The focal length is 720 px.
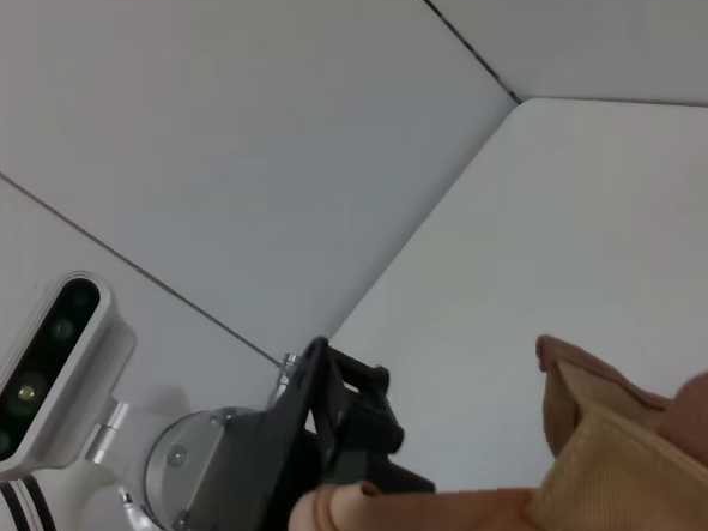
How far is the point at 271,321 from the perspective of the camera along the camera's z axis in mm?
790

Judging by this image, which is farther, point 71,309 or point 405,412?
point 405,412

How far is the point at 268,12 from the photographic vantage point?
28.28 inches

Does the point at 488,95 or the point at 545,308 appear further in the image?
the point at 488,95

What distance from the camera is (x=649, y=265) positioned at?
51.6cm

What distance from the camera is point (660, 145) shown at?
23.07 inches

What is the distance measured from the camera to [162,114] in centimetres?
70.4

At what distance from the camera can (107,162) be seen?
69.5 cm

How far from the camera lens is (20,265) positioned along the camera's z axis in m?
0.688

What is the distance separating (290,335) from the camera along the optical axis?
2.630ft

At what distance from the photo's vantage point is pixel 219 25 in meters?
0.705

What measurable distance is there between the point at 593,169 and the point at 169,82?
1.315 feet

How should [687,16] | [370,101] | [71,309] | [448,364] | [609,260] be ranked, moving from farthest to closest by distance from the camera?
1. [370,101]
2. [448,364]
3. [609,260]
4. [687,16]
5. [71,309]

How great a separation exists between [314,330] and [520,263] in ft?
0.887

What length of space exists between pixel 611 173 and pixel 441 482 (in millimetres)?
291

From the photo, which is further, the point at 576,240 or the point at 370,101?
the point at 370,101

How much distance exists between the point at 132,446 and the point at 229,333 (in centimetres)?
47.5

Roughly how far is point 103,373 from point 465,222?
493 mm

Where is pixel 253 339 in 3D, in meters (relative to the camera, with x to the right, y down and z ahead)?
(-0.110, 0.081, 0.788)

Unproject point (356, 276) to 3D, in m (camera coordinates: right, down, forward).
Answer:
(0.003, 0.012, 0.813)

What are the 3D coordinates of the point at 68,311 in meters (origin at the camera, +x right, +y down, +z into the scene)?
(-0.120, 0.019, 0.307)

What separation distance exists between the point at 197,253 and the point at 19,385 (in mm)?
463

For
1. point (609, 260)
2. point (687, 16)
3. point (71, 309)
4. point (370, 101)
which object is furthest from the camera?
point (370, 101)
